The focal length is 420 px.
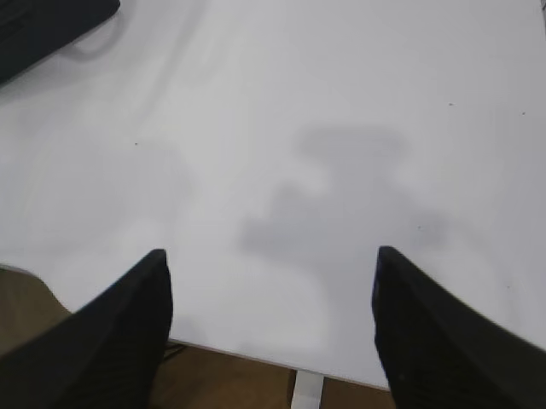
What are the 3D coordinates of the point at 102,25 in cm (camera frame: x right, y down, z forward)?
(-18.2, -17.4, 44.7)

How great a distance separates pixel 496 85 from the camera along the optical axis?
1.497ft

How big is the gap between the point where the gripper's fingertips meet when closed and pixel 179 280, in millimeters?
228

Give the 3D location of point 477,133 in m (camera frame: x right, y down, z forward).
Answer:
(0.204, -0.056, 0.425)

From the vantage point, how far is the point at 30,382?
0.061 m

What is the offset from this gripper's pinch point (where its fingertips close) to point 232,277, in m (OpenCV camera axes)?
(-0.033, 0.046, 0.215)

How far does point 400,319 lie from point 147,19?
0.451m

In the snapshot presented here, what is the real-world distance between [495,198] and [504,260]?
5.9 centimetres

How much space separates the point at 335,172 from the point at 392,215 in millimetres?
63

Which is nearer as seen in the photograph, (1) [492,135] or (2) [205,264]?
(2) [205,264]

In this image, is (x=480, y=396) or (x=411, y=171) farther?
(x=411, y=171)

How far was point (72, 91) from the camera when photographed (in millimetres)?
406

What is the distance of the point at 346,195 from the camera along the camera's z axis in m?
0.379

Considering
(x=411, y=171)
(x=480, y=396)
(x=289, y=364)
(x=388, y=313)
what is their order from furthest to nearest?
1. (x=411, y=171)
2. (x=289, y=364)
3. (x=388, y=313)
4. (x=480, y=396)

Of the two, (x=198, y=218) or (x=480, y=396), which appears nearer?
(x=480, y=396)

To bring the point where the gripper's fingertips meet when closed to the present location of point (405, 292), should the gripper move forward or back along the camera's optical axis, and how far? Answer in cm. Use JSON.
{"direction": "back", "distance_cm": 2.6}

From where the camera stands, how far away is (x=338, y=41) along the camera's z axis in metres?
0.467

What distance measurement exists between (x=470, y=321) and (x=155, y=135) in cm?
35.2

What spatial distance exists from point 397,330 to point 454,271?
0.284m

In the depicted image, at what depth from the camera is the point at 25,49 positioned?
39.2cm

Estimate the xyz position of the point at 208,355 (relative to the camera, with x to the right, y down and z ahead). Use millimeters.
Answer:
(-50, 126, 317)

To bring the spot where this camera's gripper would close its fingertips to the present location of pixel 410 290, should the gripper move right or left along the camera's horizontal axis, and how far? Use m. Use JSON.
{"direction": "right", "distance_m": 0.031}

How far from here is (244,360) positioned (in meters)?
0.319

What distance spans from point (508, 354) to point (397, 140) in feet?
1.182

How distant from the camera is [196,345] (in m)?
0.312

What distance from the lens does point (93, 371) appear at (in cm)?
7.0

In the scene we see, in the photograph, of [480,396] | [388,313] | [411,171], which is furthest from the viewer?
[411,171]
